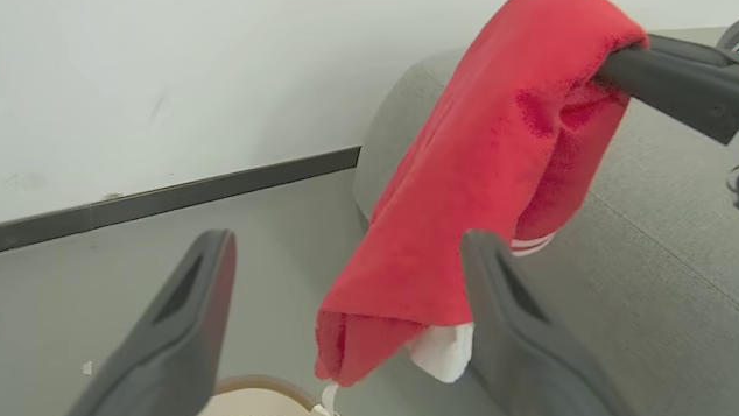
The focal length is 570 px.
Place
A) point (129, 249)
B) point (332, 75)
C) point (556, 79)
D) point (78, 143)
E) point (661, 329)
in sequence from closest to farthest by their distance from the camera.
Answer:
point (556, 79) < point (661, 329) < point (78, 143) < point (129, 249) < point (332, 75)

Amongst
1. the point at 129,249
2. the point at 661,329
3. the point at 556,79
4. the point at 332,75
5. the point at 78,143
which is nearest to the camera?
the point at 556,79

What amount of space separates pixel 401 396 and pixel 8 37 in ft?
1.98

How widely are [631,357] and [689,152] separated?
0.647 ft

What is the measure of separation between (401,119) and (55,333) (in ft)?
1.58

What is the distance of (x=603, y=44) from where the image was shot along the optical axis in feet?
0.71

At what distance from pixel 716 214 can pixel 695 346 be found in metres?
0.11

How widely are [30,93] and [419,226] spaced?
61.1cm

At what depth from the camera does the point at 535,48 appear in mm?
218

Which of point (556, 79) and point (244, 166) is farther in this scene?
point (244, 166)

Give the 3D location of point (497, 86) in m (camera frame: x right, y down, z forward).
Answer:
(0.048, -0.046, 0.217)

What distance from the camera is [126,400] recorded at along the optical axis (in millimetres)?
73

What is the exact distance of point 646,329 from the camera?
19.54 inches

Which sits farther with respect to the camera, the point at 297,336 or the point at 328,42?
the point at 328,42

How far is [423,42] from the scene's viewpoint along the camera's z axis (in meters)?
0.97

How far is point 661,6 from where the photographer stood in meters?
1.37

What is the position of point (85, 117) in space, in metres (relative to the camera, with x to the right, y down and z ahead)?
(-0.353, -0.113, 0.705)

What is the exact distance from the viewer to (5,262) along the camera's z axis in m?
0.74

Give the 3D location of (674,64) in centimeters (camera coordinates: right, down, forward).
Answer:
(11.3, -5.3, 21.2)

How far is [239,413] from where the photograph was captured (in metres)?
0.52

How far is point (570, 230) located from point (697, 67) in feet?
1.12

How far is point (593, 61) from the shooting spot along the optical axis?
218 mm

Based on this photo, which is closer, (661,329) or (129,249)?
(661,329)
